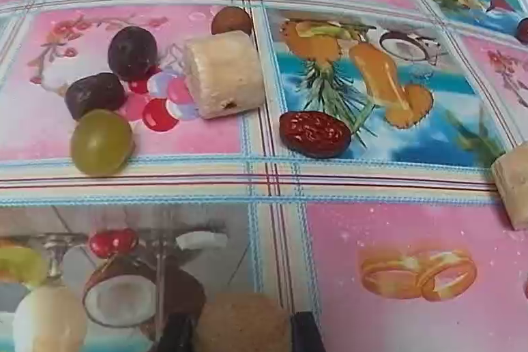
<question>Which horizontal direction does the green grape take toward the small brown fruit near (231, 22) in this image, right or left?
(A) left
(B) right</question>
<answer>(B) right</answer>
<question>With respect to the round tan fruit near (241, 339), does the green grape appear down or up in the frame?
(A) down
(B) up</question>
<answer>(B) up</answer>
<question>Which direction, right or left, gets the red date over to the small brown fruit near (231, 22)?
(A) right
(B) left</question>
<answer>(B) left</answer>
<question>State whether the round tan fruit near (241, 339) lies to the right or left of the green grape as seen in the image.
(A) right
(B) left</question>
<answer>(A) right</answer>
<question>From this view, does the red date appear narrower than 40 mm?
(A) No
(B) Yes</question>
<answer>(B) Yes</answer>
